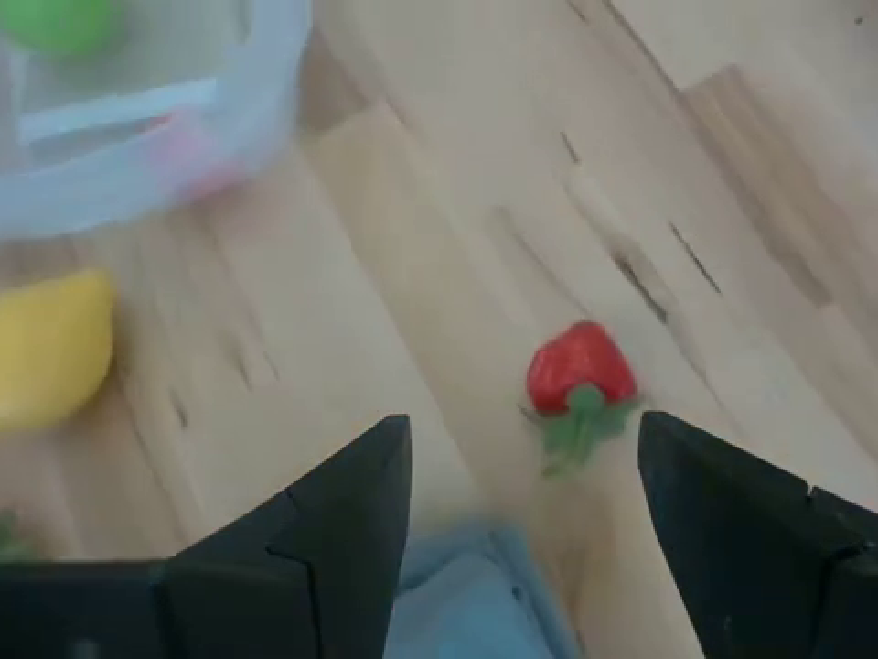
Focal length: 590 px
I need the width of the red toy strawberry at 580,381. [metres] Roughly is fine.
About 0.03 metres.
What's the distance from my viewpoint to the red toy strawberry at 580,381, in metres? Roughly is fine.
About 0.17 metres.
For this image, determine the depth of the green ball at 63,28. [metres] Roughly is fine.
About 0.22 metres.
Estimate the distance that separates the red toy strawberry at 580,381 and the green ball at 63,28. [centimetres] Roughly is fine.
About 23 centimetres.
